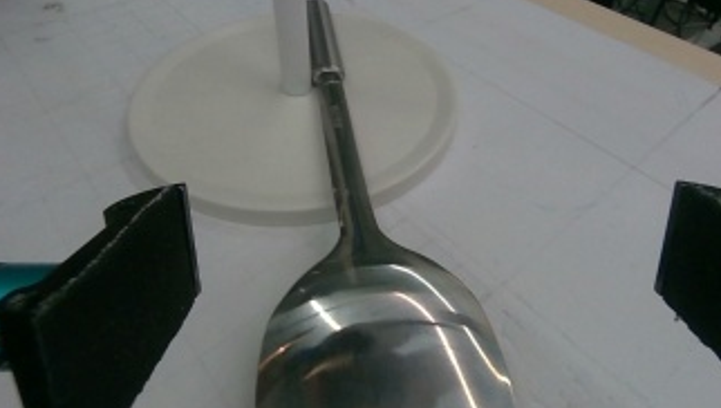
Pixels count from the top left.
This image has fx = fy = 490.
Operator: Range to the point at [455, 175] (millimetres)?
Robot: Roughly 278mm
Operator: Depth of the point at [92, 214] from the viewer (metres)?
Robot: Roughly 0.259m
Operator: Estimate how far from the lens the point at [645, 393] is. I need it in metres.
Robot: Roughly 0.196m
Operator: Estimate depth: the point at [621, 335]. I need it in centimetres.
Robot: Roughly 21.3cm
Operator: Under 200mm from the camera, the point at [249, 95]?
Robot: No
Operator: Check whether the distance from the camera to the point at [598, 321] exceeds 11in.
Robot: No
